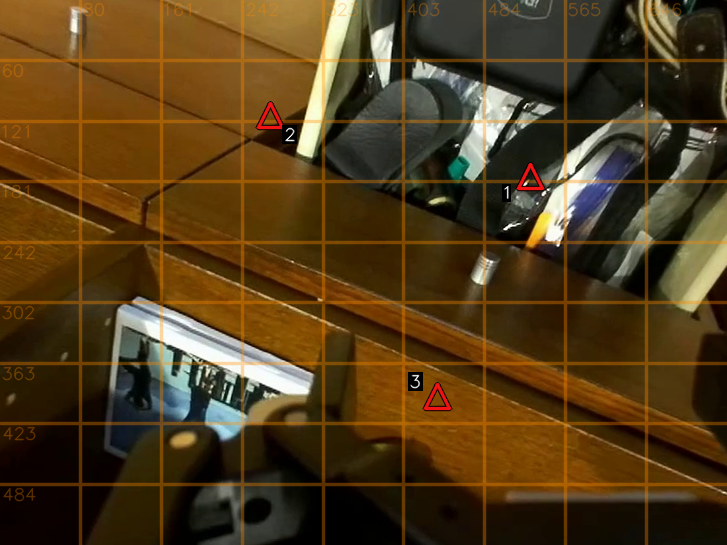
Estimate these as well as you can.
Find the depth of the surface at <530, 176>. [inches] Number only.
16.6
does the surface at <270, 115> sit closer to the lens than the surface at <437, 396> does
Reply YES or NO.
NO
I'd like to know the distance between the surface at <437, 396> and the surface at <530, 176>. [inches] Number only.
7.1
